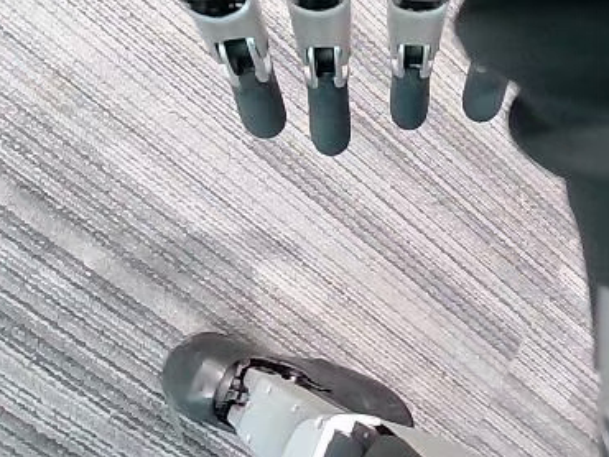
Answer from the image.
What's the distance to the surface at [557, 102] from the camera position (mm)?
47 mm
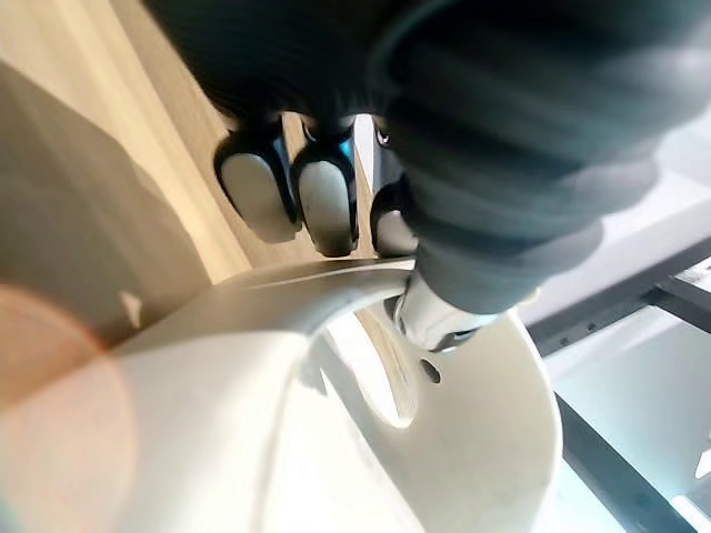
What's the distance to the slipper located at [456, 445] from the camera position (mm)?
147 mm
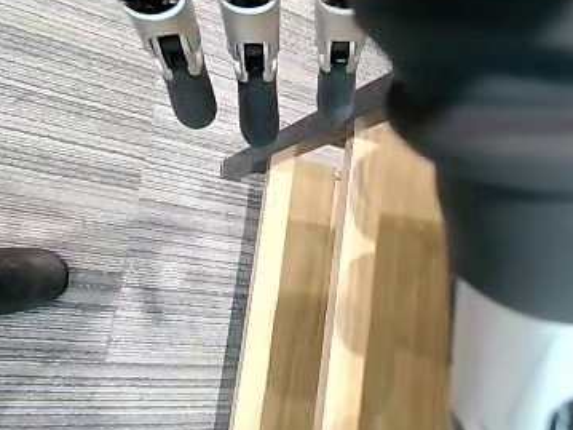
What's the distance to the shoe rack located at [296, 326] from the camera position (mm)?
521 mm
